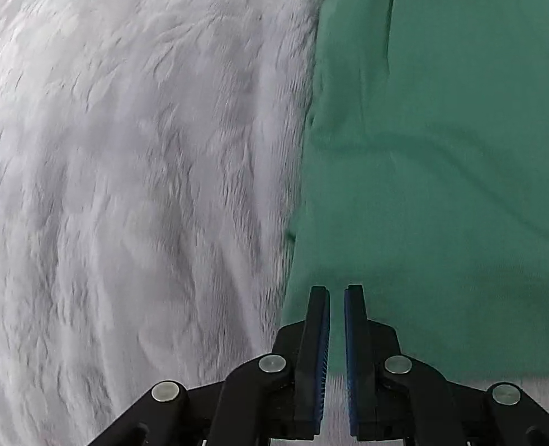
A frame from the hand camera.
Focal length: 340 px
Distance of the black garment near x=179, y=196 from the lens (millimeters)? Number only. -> Black garment not visible.
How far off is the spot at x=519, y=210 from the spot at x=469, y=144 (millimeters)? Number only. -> 40
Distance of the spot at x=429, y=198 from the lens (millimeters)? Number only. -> 137
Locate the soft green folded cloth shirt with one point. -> x=530, y=160
